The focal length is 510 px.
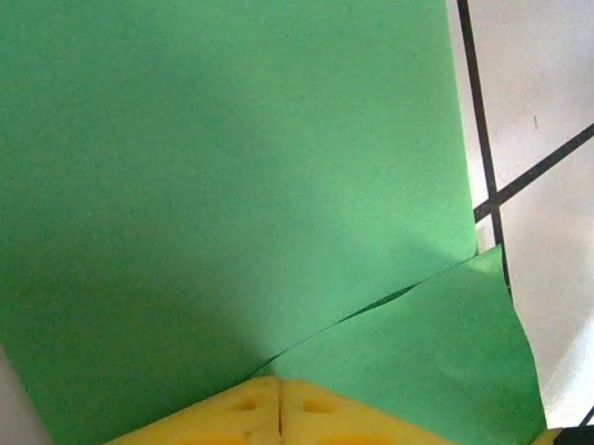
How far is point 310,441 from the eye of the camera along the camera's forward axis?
0.07 m

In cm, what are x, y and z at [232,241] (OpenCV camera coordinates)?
(-1.1, 0.3, 8.6)

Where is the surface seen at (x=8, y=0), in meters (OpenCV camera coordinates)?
(-0.036, -0.028, 0.061)

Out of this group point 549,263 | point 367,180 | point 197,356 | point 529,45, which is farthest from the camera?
point 549,263

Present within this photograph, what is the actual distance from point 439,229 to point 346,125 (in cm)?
3.8

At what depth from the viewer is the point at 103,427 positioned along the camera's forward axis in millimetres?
75

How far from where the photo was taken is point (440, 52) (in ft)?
0.37

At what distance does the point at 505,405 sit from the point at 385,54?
0.09m

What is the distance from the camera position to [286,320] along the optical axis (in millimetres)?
95

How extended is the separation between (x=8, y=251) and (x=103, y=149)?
19mm

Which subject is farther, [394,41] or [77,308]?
[394,41]

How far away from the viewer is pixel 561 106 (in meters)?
0.15

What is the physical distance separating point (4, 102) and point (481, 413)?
0.12 meters

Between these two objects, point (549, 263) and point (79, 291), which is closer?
point (79, 291)

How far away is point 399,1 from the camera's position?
0.342ft

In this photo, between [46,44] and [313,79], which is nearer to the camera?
[46,44]

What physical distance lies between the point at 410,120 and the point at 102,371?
0.256ft

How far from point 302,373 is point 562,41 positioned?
119 mm

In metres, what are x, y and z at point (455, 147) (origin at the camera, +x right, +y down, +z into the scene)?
(0.037, -0.018, 0.121)

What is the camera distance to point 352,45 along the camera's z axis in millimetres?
98

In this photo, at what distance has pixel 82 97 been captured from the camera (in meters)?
0.07

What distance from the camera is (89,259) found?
0.07 meters

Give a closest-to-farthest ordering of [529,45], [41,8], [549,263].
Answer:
[41,8], [529,45], [549,263]
